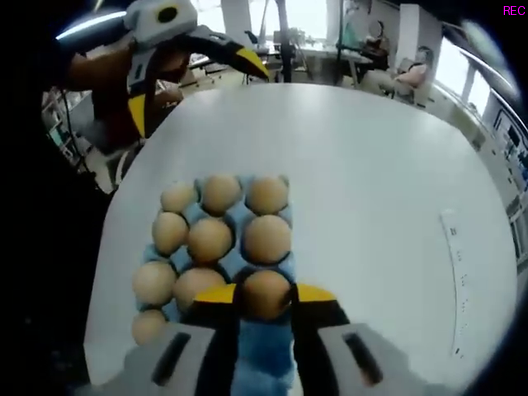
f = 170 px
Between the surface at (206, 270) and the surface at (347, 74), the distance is 2.372m.
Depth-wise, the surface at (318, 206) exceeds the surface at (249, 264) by 0.065m.
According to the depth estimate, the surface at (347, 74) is 1.512m from the camera.
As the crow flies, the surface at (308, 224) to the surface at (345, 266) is 0.059m.
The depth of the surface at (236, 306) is 0.077m.
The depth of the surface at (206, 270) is 0.114m.
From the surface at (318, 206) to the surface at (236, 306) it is 0.145m.
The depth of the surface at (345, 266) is 0.152m.
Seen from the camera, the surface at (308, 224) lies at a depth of 0.180m.
